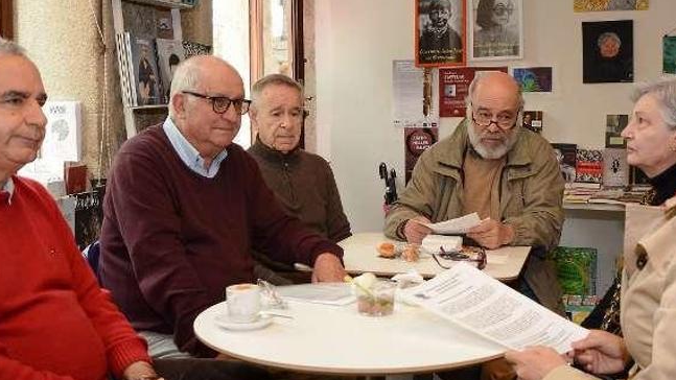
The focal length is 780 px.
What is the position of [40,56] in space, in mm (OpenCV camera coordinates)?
(-1055, -472, 2770)

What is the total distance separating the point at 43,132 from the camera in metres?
1.75

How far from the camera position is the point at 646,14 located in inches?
176

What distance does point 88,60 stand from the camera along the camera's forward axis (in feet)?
9.29

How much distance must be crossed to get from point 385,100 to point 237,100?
8.55 feet

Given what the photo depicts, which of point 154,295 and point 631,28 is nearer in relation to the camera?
point 154,295

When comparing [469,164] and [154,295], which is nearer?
[154,295]

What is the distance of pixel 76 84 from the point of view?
2.83 metres

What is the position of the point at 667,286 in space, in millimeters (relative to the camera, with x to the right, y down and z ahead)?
(493, 145, 1154)

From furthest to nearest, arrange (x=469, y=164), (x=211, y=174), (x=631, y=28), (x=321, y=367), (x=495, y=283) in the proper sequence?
1. (x=631, y=28)
2. (x=469, y=164)
3. (x=211, y=174)
4. (x=495, y=283)
5. (x=321, y=367)

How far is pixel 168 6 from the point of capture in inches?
130

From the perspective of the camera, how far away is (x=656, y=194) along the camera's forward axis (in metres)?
2.29

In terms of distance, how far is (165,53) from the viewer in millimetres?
3198

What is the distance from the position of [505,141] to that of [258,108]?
1.06 metres

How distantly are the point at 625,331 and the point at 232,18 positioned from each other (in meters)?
3.63

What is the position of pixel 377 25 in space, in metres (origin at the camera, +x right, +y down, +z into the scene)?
(0.26, -1.06, 5.00)

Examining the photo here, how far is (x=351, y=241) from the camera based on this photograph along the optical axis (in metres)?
3.18

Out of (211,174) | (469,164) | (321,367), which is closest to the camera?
(321,367)

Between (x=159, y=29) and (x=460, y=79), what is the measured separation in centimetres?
217

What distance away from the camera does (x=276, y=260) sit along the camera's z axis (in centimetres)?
285

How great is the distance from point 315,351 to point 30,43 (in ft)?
5.75

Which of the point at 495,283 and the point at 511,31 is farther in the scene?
the point at 511,31

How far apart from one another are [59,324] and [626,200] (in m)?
3.20
